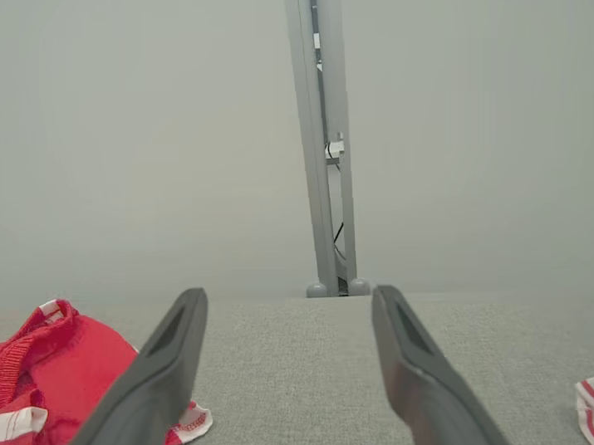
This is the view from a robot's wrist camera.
I'd like to know which is nearer the camera: the point at (x=17, y=269) or the point at (x=142, y=26). Answer in a sentence.
=> Measured from the camera, the closer of the point at (x=17, y=269) and the point at (x=142, y=26) is the point at (x=142, y=26).
Camera-to-point at (x=91, y=126) range? Roughly is fine. Answer in a sentence.
=> The point at (x=91, y=126) is at a depth of 27 inches.
Camera-to-point at (x=139, y=326) range? Roughly is fine. Answer in a sentence.
=> Looking through the camera, the point at (x=139, y=326) is about 17 inches away.
